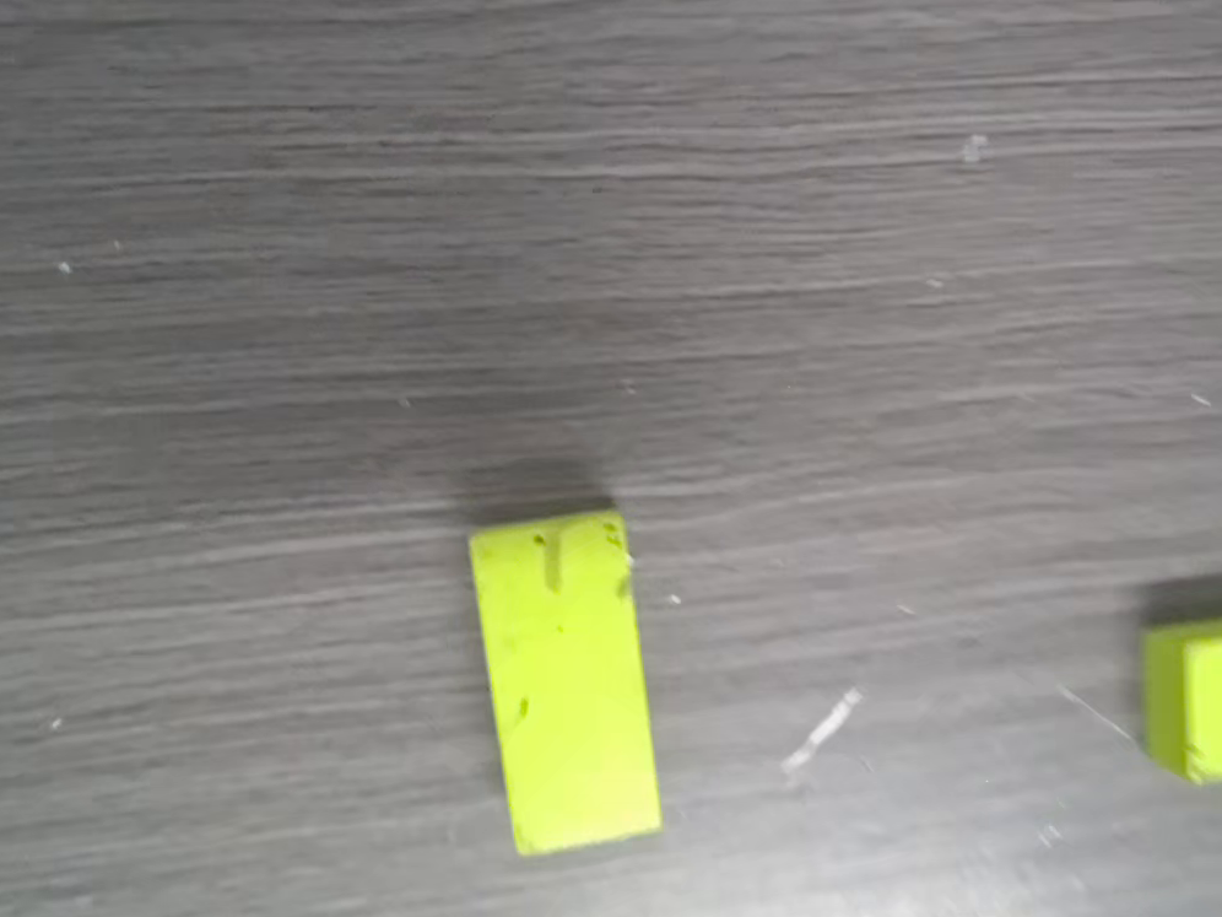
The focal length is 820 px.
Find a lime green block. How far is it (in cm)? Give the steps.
Pixel: (556, 568)
Endpoints: (545, 521), (590, 842)
Size in pixels = sqrt((590 - 545)^2 + (842 - 521)^2) = 324 px
Real size: about 6.0 cm
Distance from the camera = focal length * real size / size in pixels = 820 * 6.0 / 324 = 15.2 cm
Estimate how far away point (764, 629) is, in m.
0.179
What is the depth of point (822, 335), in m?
0.175
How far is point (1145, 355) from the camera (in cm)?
18.4
